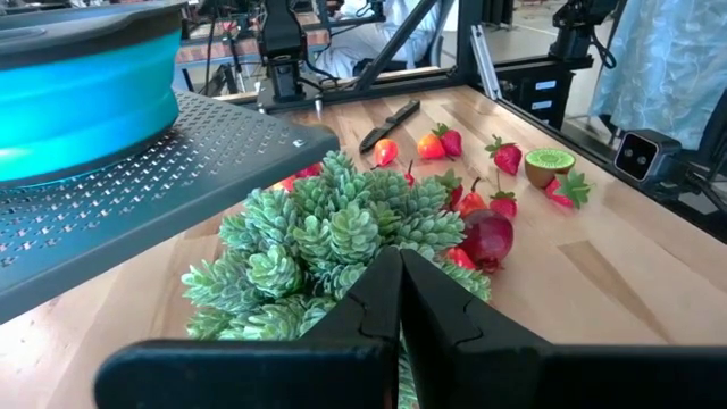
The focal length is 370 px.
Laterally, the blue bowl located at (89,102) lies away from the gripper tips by sixteen centimetres to the left.
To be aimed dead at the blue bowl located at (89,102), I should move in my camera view up.
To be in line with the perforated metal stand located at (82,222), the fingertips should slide sixteen centimetres to the left.
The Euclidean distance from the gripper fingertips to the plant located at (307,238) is seven centimetres.
